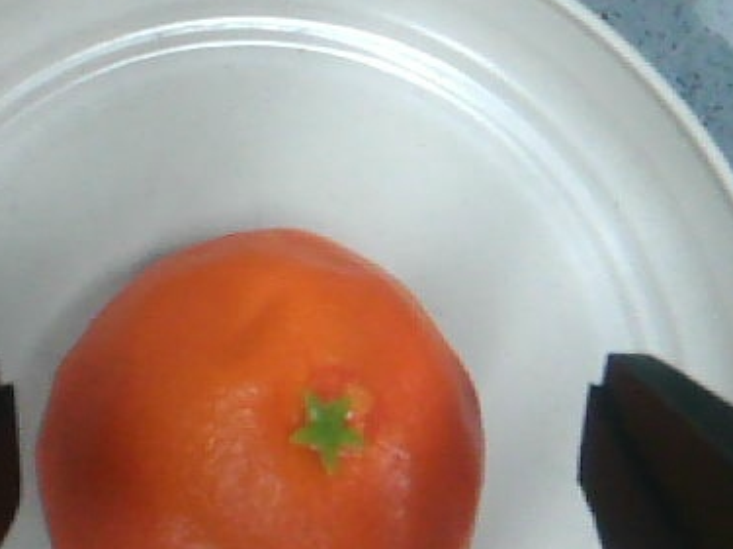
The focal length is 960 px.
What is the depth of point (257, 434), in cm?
12.6
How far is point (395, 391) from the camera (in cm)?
13.3
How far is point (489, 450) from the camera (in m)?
0.192
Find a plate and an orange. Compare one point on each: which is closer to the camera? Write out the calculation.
Plate: at (141, 75), depth: about 19.5 cm
Orange: at (258, 450), depth: about 12.6 cm
Comparison: 12.6 < 19.5
Closer to the camera: orange
